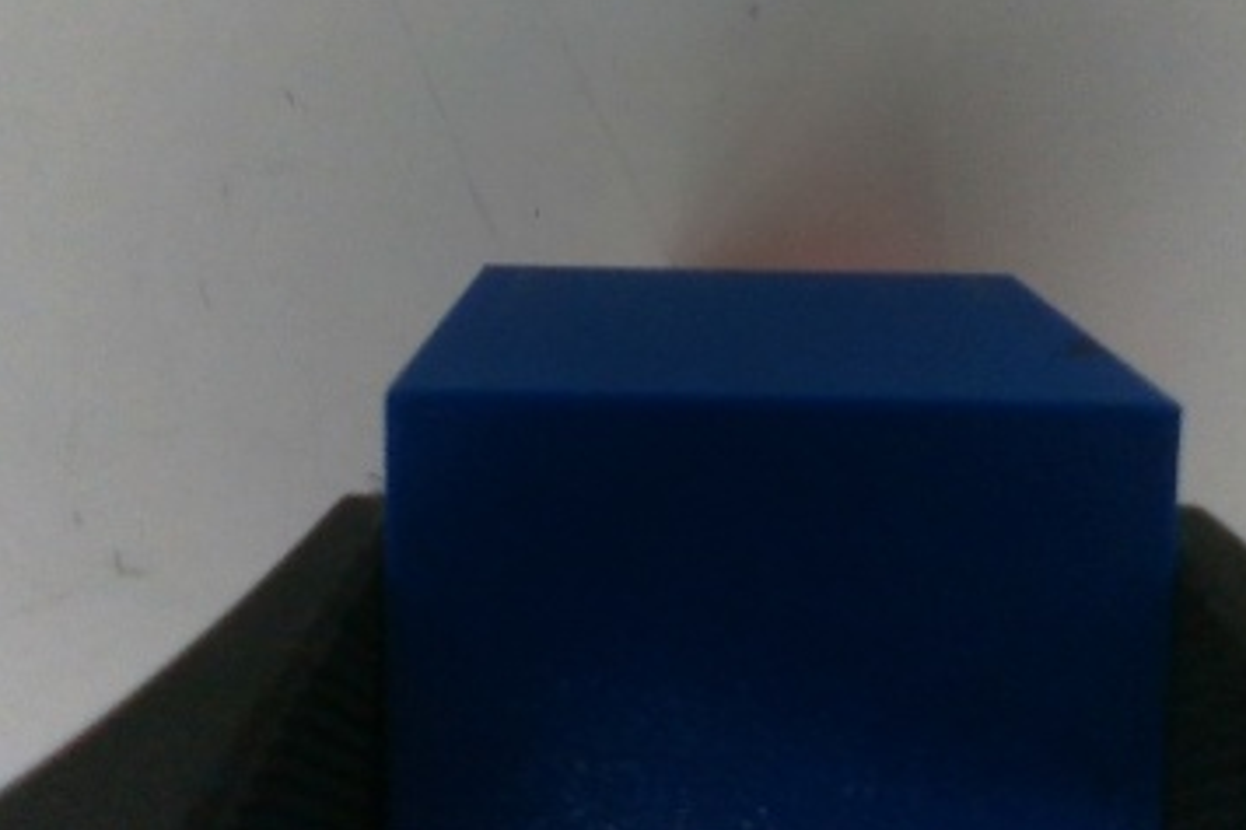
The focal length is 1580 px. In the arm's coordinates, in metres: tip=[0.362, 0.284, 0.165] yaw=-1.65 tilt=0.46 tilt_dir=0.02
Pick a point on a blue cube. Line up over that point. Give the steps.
Blue cube: pixel (782, 506)
Where the gripper would land: (743, 652)
Gap right in the picture ≈ 0.003 m
Gap up in the picture ≈ 0.011 m
Picture right, in the arm's axes = (cos(yaw), sin(yaw)) = (cos(-1.65), sin(-1.65)) = (-0.079, -0.997)
Picture up, in the arm's axes = (-sin(yaw), cos(yaw)) = (0.997, -0.079)
Move = gap right · picture right + gap up · picture up = 0.003 · (-0.079, -0.997) + 0.011 · (0.997, -0.079) = (0.011, -0.004) m
New position = tip + move = (0.362, 0.284) + (0.011, -0.004) = (0.373, 0.280) m
Distance to move = √(0.011² + (-0.004)²) = 0.012 m
Already lined up (within 0.02 m)? 0.012 < 0.02, so yes
